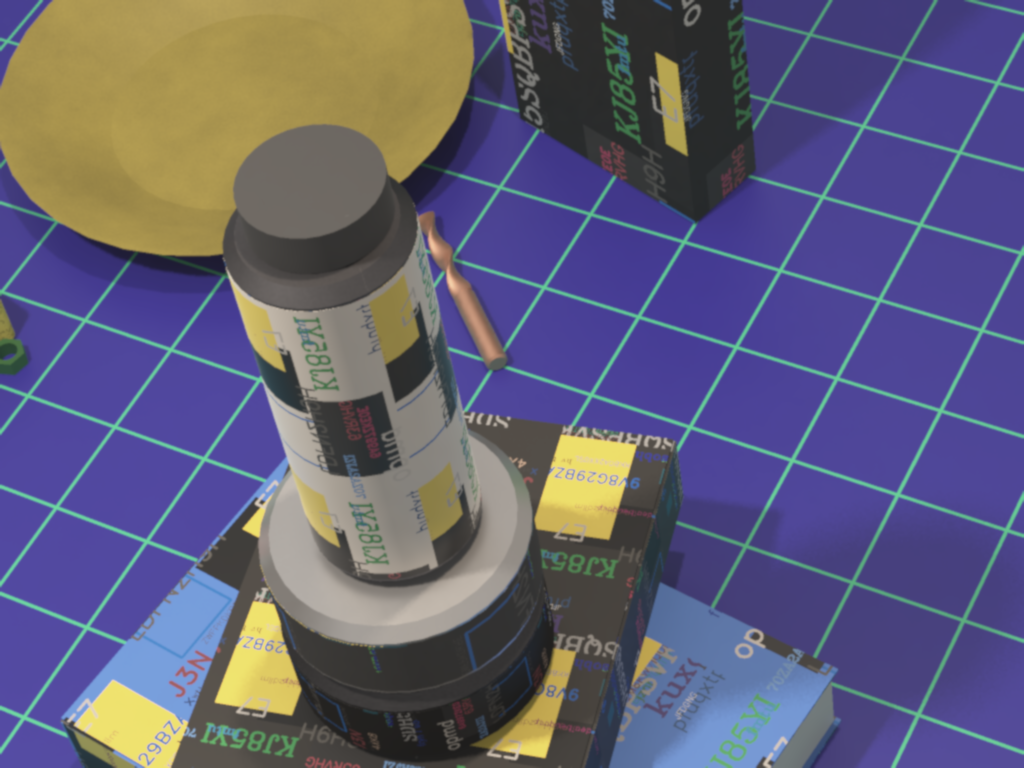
Is it the case that the spot at pixel x=97, y=50 is closer to the camera than the cap at x=314, y=198?
no
Depth estimate for the plate at x=208, y=90, please.
approximately 44.3 in
Say which is nearer to the lens: the nut at x=14, y=361 or the can at x=364, y=400.
the can
hey which is further back, the spot at pixel x=977, y=34 or the spot at pixel x=267, y=746
the spot at pixel x=977, y=34
The spot at pixel x=31, y=65 — depth?
approximately 44.2 in
how far away is the plate at x=208, y=90 from the can at x=364, y=400
approximately 17.2 in
Distance of the spot at pixel x=265, y=426 from the lens?
approximately 39.8 in
